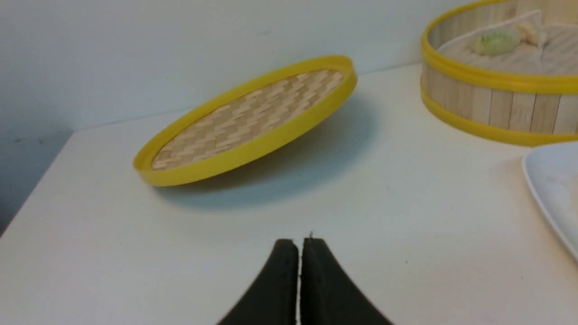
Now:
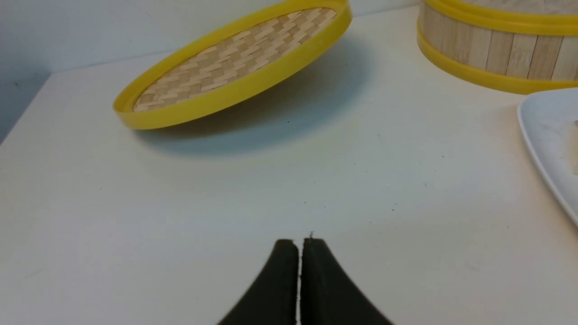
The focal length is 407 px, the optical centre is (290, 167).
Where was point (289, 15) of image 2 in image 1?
[298, 76]
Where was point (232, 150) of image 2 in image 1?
[246, 204]
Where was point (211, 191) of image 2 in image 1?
[226, 245]
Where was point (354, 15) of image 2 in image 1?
[359, 75]
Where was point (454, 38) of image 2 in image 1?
[457, 95]
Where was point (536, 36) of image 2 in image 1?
[535, 94]
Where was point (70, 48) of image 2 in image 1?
[93, 108]
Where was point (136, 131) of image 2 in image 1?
[155, 187]
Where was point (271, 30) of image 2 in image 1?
[281, 89]
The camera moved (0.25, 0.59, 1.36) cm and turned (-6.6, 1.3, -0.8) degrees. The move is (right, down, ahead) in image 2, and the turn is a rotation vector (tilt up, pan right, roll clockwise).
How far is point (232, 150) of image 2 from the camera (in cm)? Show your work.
In image 1: (246, 204)
Lens distortion: small
With the camera's turn undone = (246, 204) rotated by (6.6, -1.3, 0.8) degrees = (237, 156)
Shift in y = 156 - 150 = 6 px, too small to triangulate
Estimated depth ~ 38.4 cm
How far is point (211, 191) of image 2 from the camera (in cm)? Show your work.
In image 1: (226, 245)
Lens distortion: small
With the camera's turn undone = (226, 245) rotated by (6.6, -1.3, 0.8) degrees = (217, 196)
Shift in x = 217 - 211 = 6 px, too small to triangulate
Estimated depth ~ 34.8 cm
